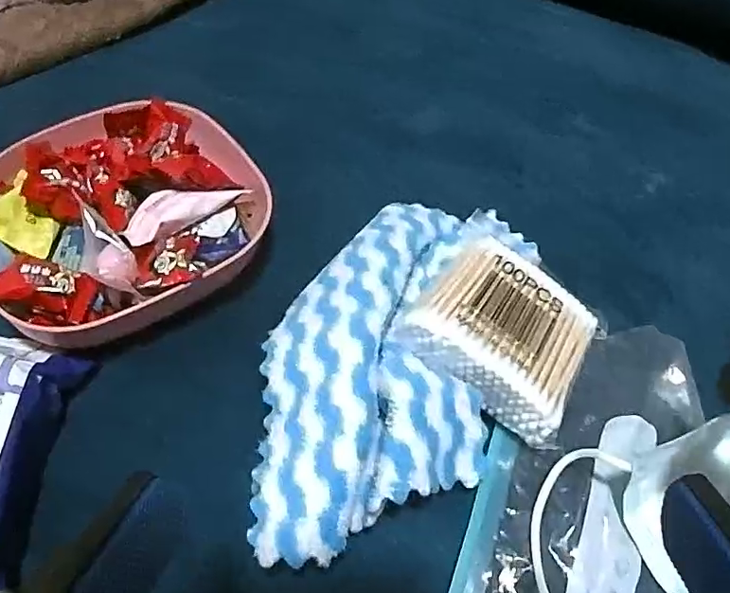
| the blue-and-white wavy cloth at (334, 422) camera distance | 7.4 inches |
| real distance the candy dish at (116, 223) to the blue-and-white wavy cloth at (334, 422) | 5.5 inches |
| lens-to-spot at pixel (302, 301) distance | 9.2 inches |
